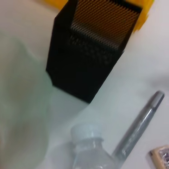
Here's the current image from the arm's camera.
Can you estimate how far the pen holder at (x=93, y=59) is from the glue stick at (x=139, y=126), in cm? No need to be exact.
11 cm

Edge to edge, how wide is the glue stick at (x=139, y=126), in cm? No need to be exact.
2 cm

